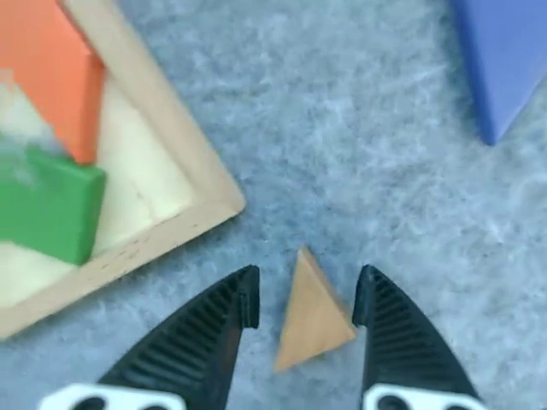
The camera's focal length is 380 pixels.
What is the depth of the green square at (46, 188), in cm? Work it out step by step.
True size ≈ 3.6 cm
Edges: (33, 250), (56, 147)
Size in pixels = √((56 - 33)² + (250 - 147)²) = 106 px
Distance from the camera = focal length × true size / size in pixels = 380 × 3.6 / 106 = 12.9 cm
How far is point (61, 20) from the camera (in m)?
0.10
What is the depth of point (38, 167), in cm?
11.9
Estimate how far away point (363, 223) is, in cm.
12.4
